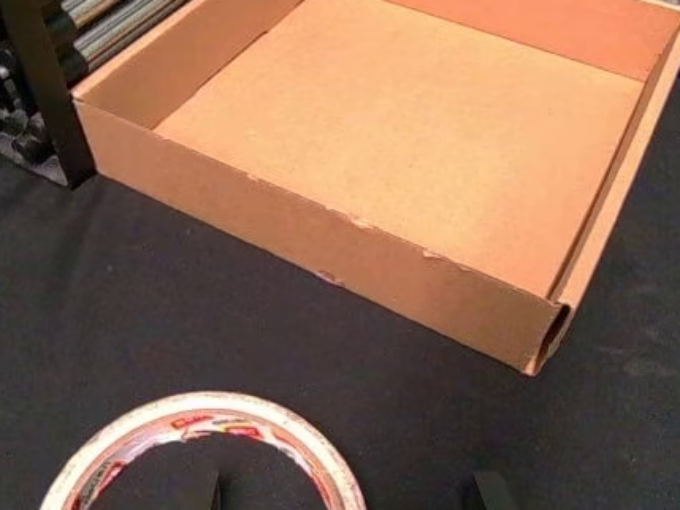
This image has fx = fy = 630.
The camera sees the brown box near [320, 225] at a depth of 214 mm.
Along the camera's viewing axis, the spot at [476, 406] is 203 mm out.
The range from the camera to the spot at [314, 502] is 180 mm.
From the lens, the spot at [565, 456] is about 192 mm away.
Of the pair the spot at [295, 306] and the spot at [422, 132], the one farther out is the spot at [422, 132].
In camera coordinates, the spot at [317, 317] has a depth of 224 mm.
